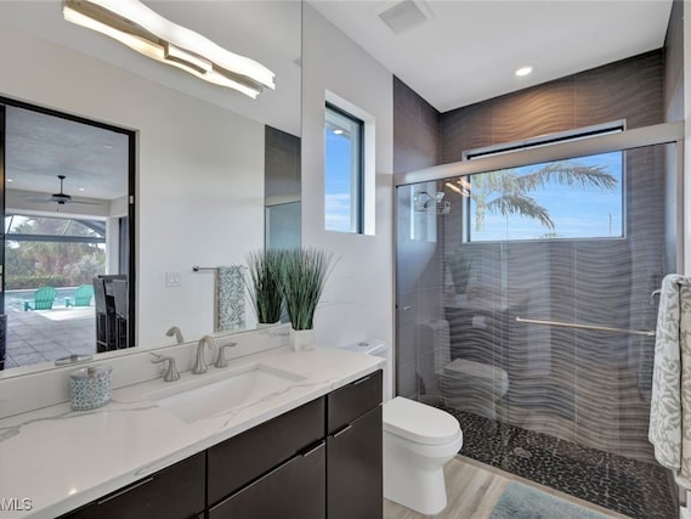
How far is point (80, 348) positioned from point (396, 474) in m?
1.65

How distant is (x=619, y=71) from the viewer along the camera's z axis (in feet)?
8.19

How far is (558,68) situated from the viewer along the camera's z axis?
261 centimetres

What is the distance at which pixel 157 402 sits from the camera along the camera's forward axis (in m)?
1.16

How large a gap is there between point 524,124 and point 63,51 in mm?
3008

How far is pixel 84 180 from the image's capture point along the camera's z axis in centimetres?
118

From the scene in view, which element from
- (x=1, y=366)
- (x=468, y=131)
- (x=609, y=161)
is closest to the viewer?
(x=1, y=366)

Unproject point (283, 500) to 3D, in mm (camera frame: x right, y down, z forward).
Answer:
(-196, 755, 1082)

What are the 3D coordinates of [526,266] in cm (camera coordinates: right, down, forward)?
(126, 5, 245)

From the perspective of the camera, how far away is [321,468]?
4.04 ft

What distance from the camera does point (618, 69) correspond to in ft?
8.20

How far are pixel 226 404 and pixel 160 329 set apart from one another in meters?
0.39

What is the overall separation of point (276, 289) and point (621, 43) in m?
2.72

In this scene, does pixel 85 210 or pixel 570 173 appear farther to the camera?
pixel 570 173

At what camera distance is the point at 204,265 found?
1518 millimetres

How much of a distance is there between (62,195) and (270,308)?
38.0 inches

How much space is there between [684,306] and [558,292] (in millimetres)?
1117

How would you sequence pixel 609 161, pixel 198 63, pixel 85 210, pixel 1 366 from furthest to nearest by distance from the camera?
1. pixel 609 161
2. pixel 198 63
3. pixel 85 210
4. pixel 1 366

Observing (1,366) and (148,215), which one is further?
(148,215)

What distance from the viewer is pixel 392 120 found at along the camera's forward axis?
2.68 metres

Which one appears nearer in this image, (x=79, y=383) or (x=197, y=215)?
(x=79, y=383)

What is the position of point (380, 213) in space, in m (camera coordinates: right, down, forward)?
(0.26, -0.34, 2.57)

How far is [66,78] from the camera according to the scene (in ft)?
3.62
